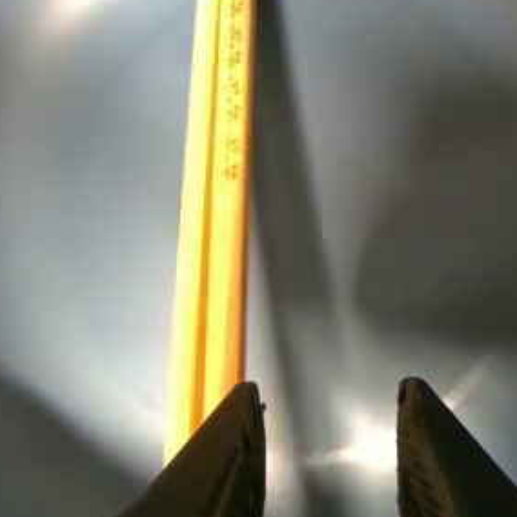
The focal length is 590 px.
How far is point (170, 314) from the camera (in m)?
0.15
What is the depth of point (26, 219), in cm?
15.5
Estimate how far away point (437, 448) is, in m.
0.07
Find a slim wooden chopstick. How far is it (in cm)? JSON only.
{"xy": [206, 355], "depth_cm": 11.0}
